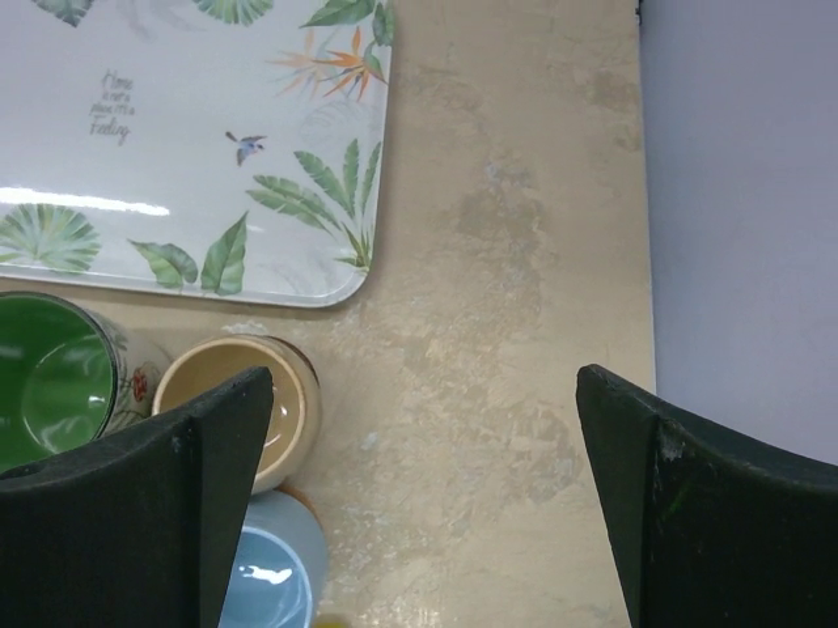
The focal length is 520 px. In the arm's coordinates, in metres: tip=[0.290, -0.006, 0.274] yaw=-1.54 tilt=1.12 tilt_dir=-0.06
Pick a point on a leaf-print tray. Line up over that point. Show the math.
Leaf-print tray: pixel (190, 151)
Going straight down, the gripper lands at: (367, 415)
Offset right in the picture ≈ -0.147 m
Offset up in the picture ≈ 0.207 m
Picture right, in the arm's axes = (cos(yaw), sin(yaw)) = (cos(-1.54), sin(-1.54)) = (0.031, -1.000)
Picture up, in the arm's axes = (-sin(yaw), cos(yaw)) = (1.000, 0.031)
Move = offset right × picture right + offset up × picture up = -0.147 × (0.031, -1.000) + 0.207 × (1.000, 0.031) = (0.202, 0.153) m
Target = tip + move = (0.290, -0.006) + (0.202, 0.153) = (0.492, 0.147) m
Distance to move = √(0.202² + 0.153²) = 0.253 m
Lined up before the move (within 0.02 m)? 0.253 ≥ 0.02, so no
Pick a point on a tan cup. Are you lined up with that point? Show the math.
Tan cup: pixel (211, 363)
Going straight down, the gripper lands at: (367, 415)
Offset right in the picture ≈ -0.100 m
Offset up in the picture ≈ 0.027 m
Picture right, in the arm's axes = (cos(yaw), sin(yaw)) = (cos(-1.54), sin(-1.54)) = (0.031, -1.000)
Picture up, in the arm's axes = (-sin(yaw), cos(yaw)) = (1.000, 0.031)
Move = offset right × picture right + offset up × picture up = -0.100 × (0.031, -1.000) + 0.027 × (1.000, 0.031) = (0.024, 0.101) m
Target = tip + move = (0.290, -0.006) + (0.024, 0.101) = (0.314, 0.095) m
Distance to move = √(0.024² + 0.101²) = 0.104 m
Lined up (within 0.02 m)? 0.104 ≥ 0.02, so no
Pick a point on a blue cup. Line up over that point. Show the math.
Blue cup: pixel (278, 576)
Going straight down, the gripper lands at: (367, 415)
Offset right in the picture ≈ -0.058 m
Offset up in the picture ≈ -0.106 m
Picture right, in the arm's axes = (cos(yaw), sin(yaw)) = (cos(-1.54), sin(-1.54)) = (0.031, -1.000)
Picture up, in the arm's axes = (-sin(yaw), cos(yaw)) = (1.000, 0.031)
Move = offset right × picture right + offset up × picture up = -0.058 × (0.031, -1.000) + (-0.106) × (1.000, 0.031) = (-0.108, 0.055) m
Target = tip + move = (0.290, -0.006) + (-0.108, 0.055) = (0.182, 0.049) m
Distance to move = √((-0.108)² + 0.055²) = 0.121 m
Lined up before the move (within 0.02 m)? 0.121 ≥ 0.02, so no
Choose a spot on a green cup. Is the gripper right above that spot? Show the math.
Green cup: pixel (80, 378)
Going straight down, the gripper lands at: (367, 415)
Offset right in the picture ≈ -0.203 m
Offset up in the picture ≈ 0.023 m
Picture right, in the arm's axes = (cos(yaw), sin(yaw)) = (cos(-1.54), sin(-1.54)) = (0.031, -1.000)
Picture up, in the arm's axes = (-sin(yaw), cos(yaw)) = (1.000, 0.031)
Move = offset right × picture right + offset up × picture up = -0.203 × (0.031, -1.000) + 0.023 × (1.000, 0.031) = (0.017, 0.204) m
Target = tip + move = (0.290, -0.006) + (0.017, 0.204) = (0.307, 0.198) m
Distance to move = √(0.017² + 0.204²) = 0.205 m
Lined up (within 0.02 m)? 0.205 ≥ 0.02, so no
